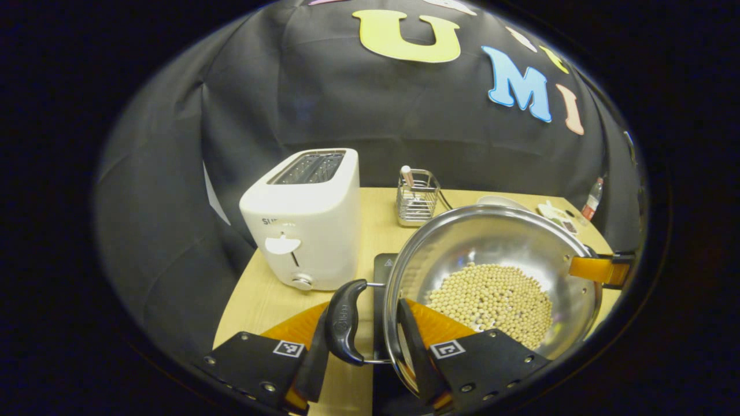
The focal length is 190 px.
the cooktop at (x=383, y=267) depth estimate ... 25 centimetres
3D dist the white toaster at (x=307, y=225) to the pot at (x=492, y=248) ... 25 centimetres
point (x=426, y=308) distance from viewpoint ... 11 centimetres
